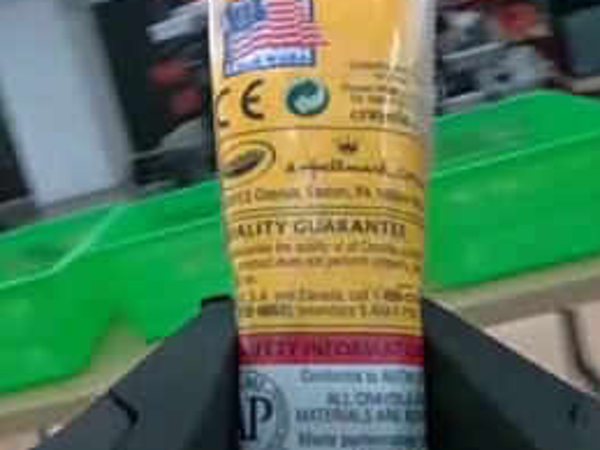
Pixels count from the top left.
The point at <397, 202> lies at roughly 9.3 cm from the camera.
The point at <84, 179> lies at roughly 496.0 cm from the camera.
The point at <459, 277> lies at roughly 35.0 cm from the camera.
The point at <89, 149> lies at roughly 492.5 cm from the camera.
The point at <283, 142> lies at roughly 9.2 cm from the camera.
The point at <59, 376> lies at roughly 36.3 cm from the camera.
